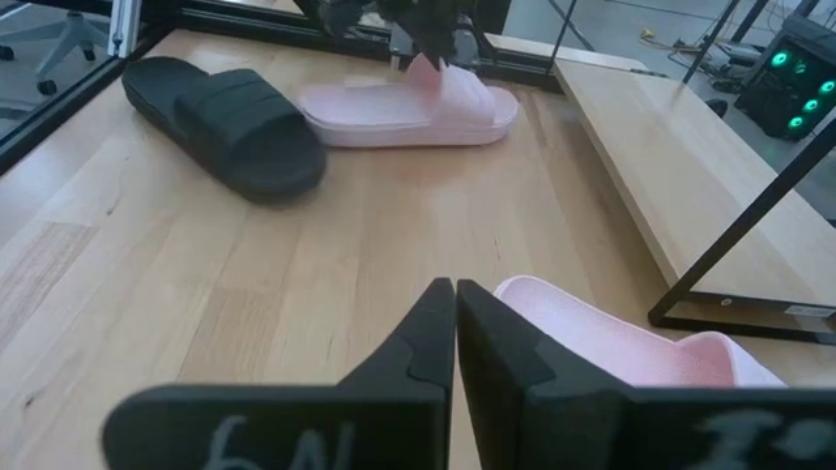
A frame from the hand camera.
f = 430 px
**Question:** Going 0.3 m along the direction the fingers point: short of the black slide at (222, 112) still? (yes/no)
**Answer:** no

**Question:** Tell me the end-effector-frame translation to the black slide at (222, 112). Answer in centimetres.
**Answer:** left: 17.1 cm, up: 2.4 cm, forward: 25.6 cm

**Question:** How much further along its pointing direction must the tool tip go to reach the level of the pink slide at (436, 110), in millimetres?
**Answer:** 358 mm

